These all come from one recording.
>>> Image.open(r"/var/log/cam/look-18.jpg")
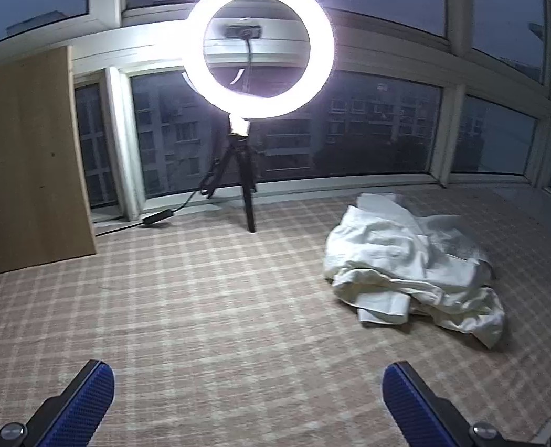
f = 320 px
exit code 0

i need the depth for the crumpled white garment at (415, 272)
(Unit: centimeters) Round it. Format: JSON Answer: {"answer_cm": 45}
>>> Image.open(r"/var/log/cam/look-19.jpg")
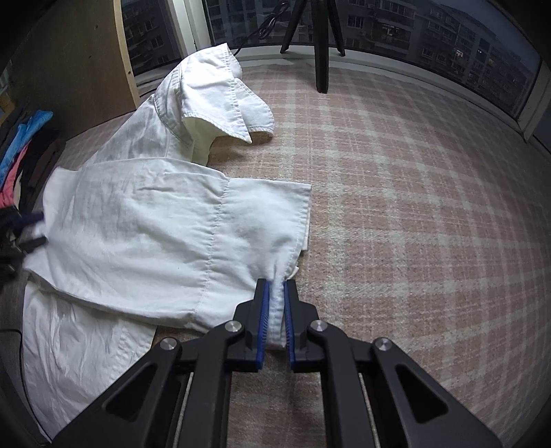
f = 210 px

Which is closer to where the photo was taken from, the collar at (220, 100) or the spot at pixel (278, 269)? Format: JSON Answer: {"answer": "spot at pixel (278, 269)"}
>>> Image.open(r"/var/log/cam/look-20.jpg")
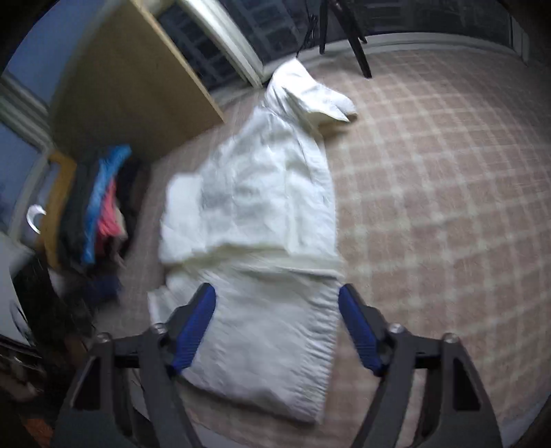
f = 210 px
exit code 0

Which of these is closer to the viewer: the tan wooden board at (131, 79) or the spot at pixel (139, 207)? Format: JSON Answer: {"answer": "tan wooden board at (131, 79)"}
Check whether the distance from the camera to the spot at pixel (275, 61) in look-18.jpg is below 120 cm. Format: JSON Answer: {"answer": true}
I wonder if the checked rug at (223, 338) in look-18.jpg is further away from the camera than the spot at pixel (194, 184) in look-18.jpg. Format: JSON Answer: {"answer": false}
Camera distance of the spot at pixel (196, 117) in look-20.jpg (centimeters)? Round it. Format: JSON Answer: {"answer_cm": 39}
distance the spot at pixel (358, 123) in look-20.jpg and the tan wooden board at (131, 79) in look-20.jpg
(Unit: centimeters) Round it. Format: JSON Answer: {"answer_cm": 43}
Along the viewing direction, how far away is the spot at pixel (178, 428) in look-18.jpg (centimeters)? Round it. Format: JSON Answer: {"answer_cm": 27}
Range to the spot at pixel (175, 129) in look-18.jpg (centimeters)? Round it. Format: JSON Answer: {"answer_cm": 65}
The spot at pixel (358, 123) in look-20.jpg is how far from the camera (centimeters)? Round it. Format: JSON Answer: {"answer_cm": 26}
